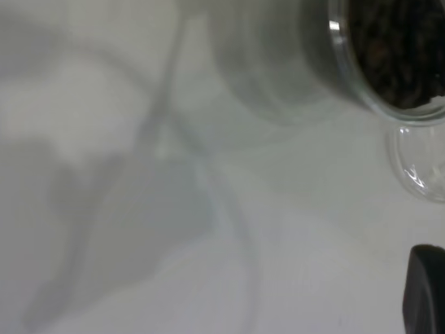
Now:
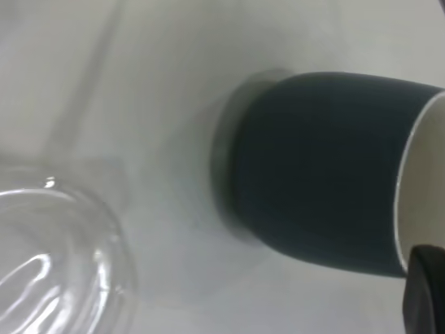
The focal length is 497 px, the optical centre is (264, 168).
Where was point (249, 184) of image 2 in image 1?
out of view
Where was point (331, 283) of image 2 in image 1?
out of view
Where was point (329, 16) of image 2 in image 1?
out of view
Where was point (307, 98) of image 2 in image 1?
out of view
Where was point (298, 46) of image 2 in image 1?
out of view
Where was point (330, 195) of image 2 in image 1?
out of view
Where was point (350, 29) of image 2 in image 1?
out of view
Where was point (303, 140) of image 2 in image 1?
out of view
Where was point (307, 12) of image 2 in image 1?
out of view
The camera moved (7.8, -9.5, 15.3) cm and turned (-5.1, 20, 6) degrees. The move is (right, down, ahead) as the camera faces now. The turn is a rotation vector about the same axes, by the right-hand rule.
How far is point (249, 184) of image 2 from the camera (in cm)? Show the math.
In image 1: out of view, so can't triangulate
Depth by eye ≈ 23.4 cm
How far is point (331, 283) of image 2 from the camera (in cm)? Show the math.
In image 1: out of view, so can't triangulate
Depth by eye ≈ 33.7 cm
